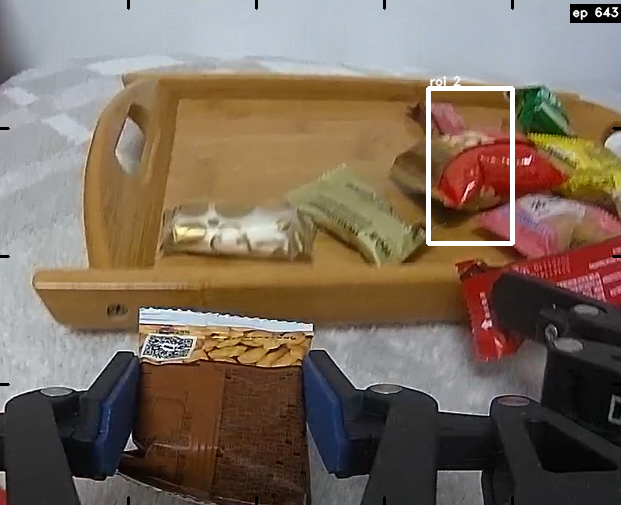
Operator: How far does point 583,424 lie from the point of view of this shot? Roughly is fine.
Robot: 0.12 meters
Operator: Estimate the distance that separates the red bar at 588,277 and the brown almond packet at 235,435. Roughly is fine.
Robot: 0.14 meters
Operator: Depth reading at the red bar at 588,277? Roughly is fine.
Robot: 0.20 meters
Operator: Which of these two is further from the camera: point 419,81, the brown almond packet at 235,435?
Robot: Point 419,81
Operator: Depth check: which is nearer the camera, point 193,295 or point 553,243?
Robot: Point 193,295
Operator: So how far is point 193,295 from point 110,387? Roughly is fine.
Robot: 0.09 meters
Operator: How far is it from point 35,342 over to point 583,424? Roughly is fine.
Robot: 0.20 meters
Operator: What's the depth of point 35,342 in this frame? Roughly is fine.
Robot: 0.22 meters
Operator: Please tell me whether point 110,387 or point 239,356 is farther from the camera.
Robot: Point 239,356
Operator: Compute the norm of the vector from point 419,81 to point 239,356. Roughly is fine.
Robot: 0.35 meters
